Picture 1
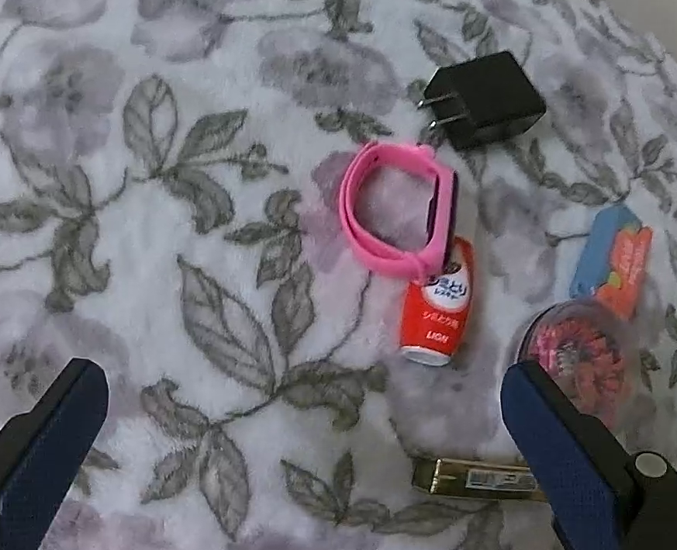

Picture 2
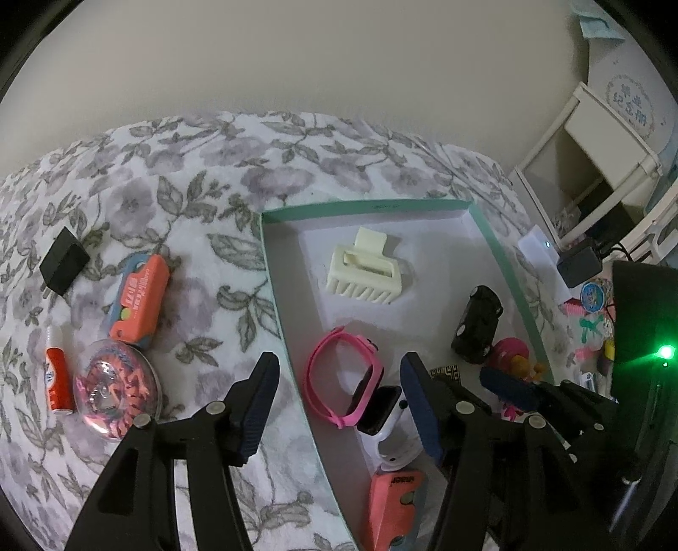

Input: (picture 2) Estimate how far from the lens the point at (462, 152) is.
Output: About 37.8 cm.
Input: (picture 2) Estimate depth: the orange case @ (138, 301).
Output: About 14.8 cm.
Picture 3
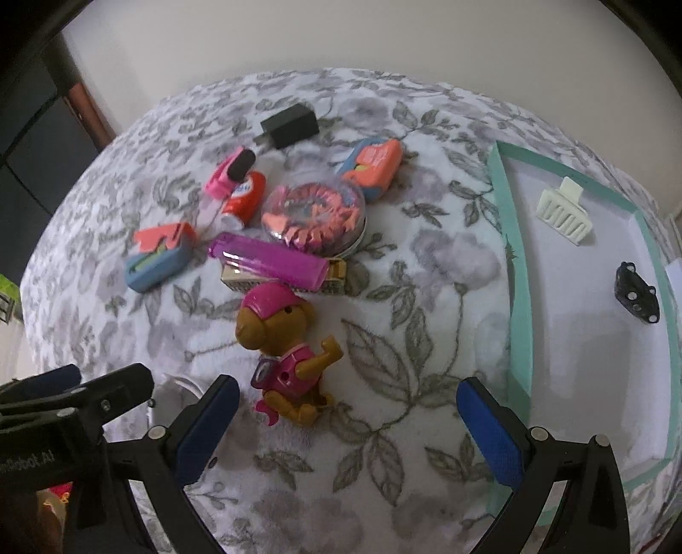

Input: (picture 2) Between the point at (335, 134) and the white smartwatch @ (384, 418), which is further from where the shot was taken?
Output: The point at (335, 134).
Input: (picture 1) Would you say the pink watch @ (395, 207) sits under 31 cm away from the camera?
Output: Yes.
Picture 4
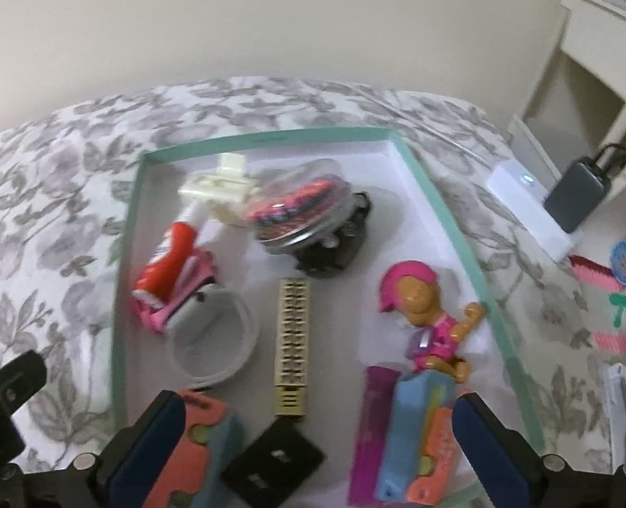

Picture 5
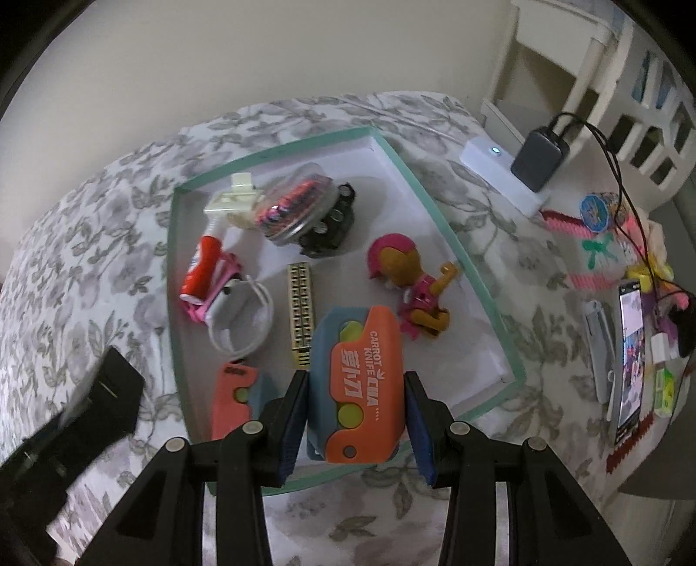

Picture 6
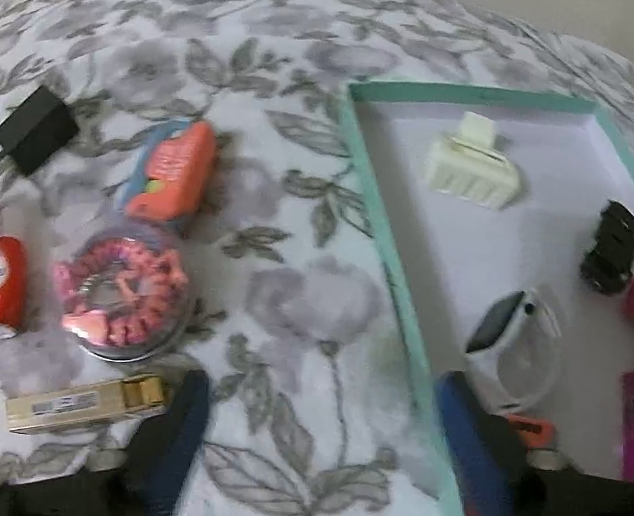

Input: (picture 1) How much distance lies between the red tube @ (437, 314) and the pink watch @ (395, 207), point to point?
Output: About 5.8 cm.
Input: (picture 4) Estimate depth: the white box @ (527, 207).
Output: About 27.4 cm.
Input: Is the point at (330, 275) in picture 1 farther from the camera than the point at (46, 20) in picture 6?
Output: No.
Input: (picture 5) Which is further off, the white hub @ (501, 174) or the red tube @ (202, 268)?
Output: The white hub.
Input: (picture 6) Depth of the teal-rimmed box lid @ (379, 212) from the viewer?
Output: About 20.9 cm.
